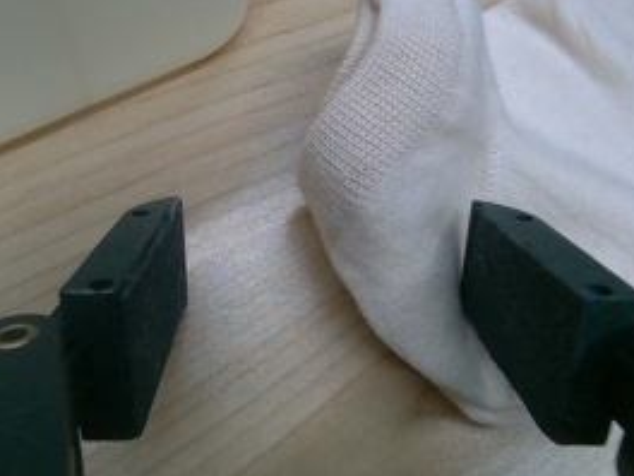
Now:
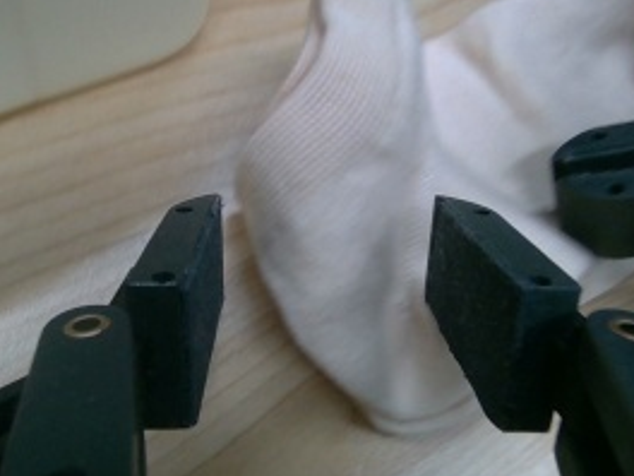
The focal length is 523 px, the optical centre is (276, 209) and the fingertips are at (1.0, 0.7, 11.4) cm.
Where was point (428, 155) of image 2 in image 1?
[497, 127]
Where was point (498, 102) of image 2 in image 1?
[571, 63]
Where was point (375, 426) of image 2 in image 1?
[465, 414]
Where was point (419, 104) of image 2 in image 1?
[484, 76]
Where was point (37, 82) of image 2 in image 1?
[85, 88]
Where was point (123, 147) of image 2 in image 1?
[173, 145]
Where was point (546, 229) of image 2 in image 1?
out of view
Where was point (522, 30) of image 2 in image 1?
out of view
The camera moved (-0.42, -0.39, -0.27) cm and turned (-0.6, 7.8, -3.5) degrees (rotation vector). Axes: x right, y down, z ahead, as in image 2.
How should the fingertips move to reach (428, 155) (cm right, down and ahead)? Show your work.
Match in image 1: (497, 127)
Lens distortion: small
With the camera's turn undone = (497, 127) rotated by (0.6, -7.8, 3.5) degrees = (422, 136)
Parallax in y = 136 - 155 = -19 px
Pixels from centre = 136 - 209 = -73 px
Depth = (focal length × move down - pixels from centre × move ahead) / parallax = (523 × (-0.39) - (-73) × (-0.27)) / (-19) = (-203.97 - 19.71) / (-19) = -223.68 / (-19) = 11.8 cm
Right of the camera = (x - centre x) × depth / focal length = (428 - 276) × 11.8 / 523 = 3.4 cm
Down from the camera = (y - centre y) × depth / focal length = (155 - 209) × 11.8 / 523 = -1.2 cm
Offset = (right, down, depth) - fingertips = (3.4, -1.2, 11.8) - (1.0, 0.7, 11.4) = (2.4, -1.9, 0.4) cm
Would closing now pinch that exact spot? maybe
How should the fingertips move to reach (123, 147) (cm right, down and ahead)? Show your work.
Match in image 1: (173, 145)
Lens distortion: small
With the camera's turn undone = (173, 145) rotated by (0.6, -7.8, 3.5) degrees = (101, 128)
Parallax in x = 101 - 123 = -22 px
Pixels from centre = 101 - 276 = -175 px
Depth = (focal length × move right - pixels from centre × move ahead) / parallax = (523 × (-0.42) - (-175) × (-0.27)) / (-22) = (-219.66 - 47.25) / (-22) = -266.91 / (-22) = 12.1 cm
Right of the camera = (x - centre x) × depth / focal length = (123 - 276) × 12.1 / 523 = -3.5 cm
Down from the camera = (y - centre y) × depth / focal length = (147 - 209) × 12.1 / 523 = -1.4 cm
Offset = (right, down, depth) - fingertips = (-3.5, -1.4, 12.1) - (1.0, 0.7, 11.4) = (-4.5, -2.1, 0.7) cm
Would closing now pinch that exact spot? no
